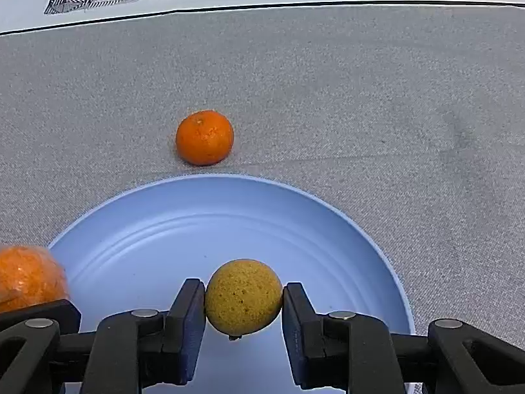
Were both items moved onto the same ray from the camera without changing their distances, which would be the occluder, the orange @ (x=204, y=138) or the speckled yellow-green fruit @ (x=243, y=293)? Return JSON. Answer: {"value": "the speckled yellow-green fruit"}
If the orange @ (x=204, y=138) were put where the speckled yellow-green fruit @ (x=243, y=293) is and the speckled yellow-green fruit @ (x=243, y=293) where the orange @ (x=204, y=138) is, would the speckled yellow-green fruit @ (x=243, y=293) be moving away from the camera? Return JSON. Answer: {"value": "yes"}
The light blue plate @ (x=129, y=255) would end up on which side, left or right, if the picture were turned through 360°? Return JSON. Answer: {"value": "left"}
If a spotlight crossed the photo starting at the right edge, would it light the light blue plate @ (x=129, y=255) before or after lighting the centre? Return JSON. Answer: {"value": "after"}
